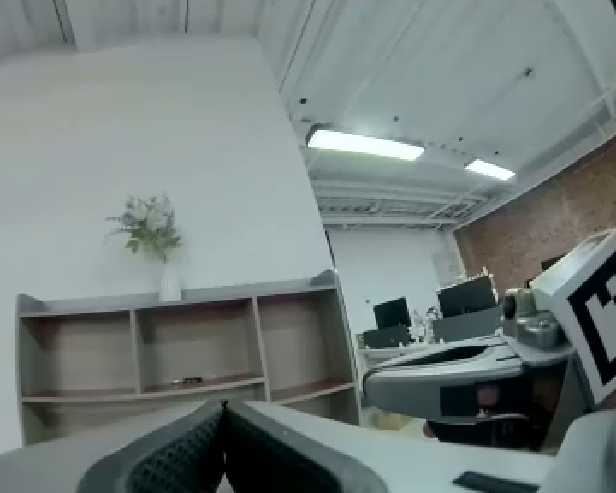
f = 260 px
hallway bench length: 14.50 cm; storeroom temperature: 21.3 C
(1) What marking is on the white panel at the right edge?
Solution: A bold black-and-white, blocky pattern
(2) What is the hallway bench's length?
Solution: 14.50 cm
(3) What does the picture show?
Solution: A robot gripper's view of an office-like room with a shelf unit against a white wall, a vase of flowers on top, and monitors in the background.
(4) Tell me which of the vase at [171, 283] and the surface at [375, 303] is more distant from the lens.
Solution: The surface at [375, 303].
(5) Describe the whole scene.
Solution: A shelf unit with mostly empty compartments stands against a white wall, with flowers in a white vase on top. To the right, the room opens onto desks with dark monitors, a brick wall and lit ceiling lights. Gripper jaws and other grey equipment fill the foreground.
